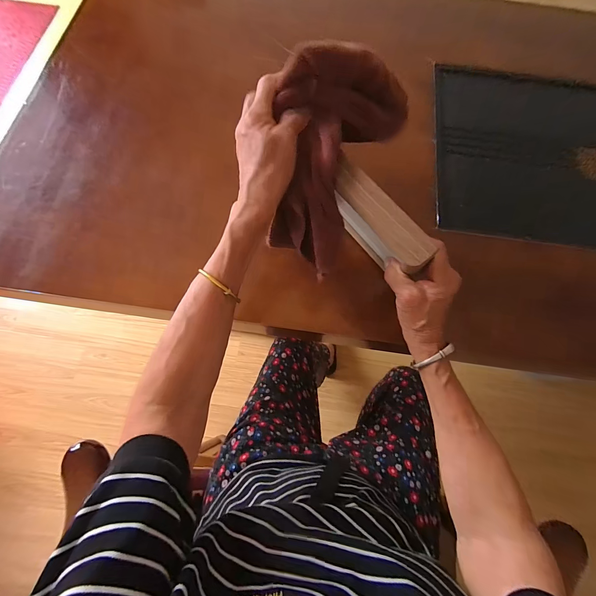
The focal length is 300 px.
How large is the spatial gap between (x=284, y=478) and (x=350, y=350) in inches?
27.08

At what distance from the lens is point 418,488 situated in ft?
1.54

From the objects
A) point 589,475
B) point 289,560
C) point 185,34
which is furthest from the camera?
point 589,475

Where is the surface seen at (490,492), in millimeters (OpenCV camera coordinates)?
(187, 188, 287)

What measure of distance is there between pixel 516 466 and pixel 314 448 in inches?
67.15

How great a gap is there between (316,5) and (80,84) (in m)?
0.47

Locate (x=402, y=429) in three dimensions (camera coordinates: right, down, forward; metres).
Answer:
(0.193, 0.242, 0.546)

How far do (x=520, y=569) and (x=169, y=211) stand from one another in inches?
22.30

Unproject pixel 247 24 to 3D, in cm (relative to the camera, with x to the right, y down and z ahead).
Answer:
(-10.5, -56.5, 61.2)

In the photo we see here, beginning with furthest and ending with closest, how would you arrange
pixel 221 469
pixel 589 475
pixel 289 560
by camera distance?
1. pixel 589 475
2. pixel 221 469
3. pixel 289 560

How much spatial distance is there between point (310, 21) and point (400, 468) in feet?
2.86

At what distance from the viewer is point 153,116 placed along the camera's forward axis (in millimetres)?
515

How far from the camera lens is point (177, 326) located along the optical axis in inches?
10.92

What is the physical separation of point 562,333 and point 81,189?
29.44 inches

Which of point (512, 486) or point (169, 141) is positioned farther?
point (169, 141)

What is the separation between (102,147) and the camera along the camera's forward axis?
47.3 centimetres

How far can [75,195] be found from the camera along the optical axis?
0.43 meters

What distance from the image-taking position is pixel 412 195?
1.665ft

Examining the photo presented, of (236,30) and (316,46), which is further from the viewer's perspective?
(236,30)

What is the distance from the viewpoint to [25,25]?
1.54 meters

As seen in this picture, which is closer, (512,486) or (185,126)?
(512,486)

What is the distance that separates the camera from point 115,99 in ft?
1.69

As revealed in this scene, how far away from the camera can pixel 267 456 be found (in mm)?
465
